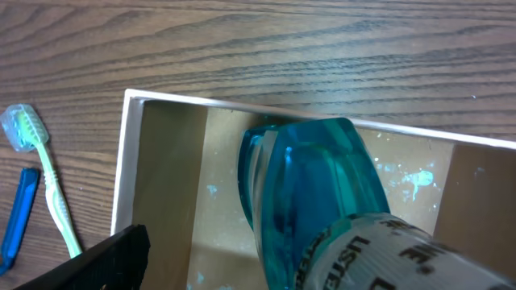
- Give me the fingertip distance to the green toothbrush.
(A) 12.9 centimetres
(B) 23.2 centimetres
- B
